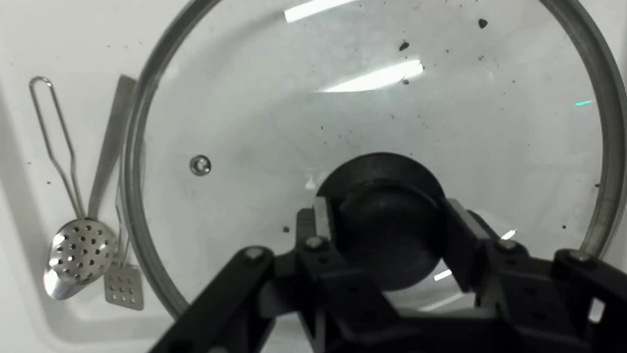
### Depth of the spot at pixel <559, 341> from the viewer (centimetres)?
about 7.8 cm

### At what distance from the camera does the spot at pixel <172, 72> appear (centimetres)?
about 26.9 cm

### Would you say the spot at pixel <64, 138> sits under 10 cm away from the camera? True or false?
false

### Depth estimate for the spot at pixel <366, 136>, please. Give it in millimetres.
about 284 mm

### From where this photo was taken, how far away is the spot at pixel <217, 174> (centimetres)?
about 29.0 cm

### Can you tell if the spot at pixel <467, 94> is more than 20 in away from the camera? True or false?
false

